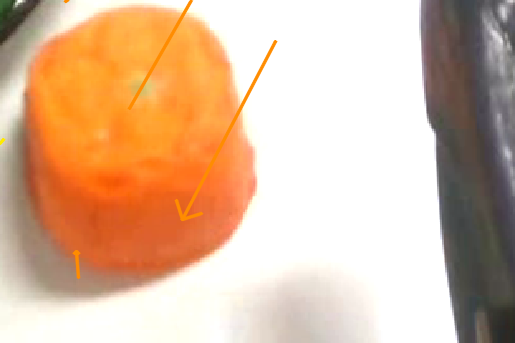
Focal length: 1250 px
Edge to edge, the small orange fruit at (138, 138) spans 5.2 cm.
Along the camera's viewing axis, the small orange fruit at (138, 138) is 28.9 cm out.
